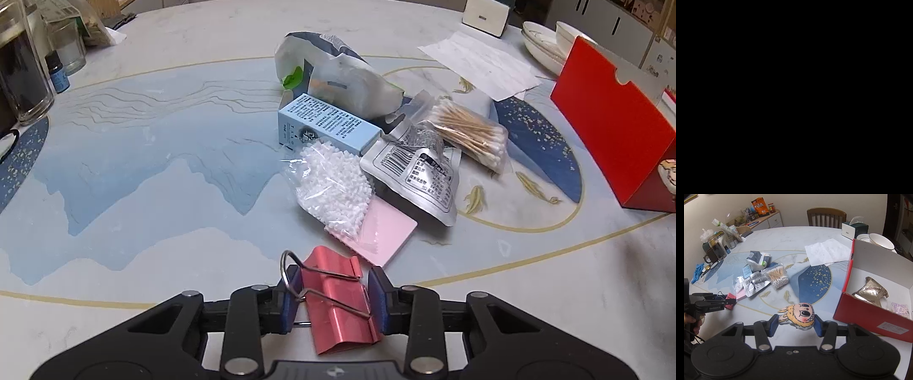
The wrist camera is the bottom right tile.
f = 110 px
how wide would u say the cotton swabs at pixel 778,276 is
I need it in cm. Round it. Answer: 6 centimeters
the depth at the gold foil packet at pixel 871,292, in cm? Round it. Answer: 23 centimeters
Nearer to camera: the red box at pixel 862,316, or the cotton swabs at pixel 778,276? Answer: the red box
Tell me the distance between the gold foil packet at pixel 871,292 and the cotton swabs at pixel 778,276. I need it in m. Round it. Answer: 0.27 meters
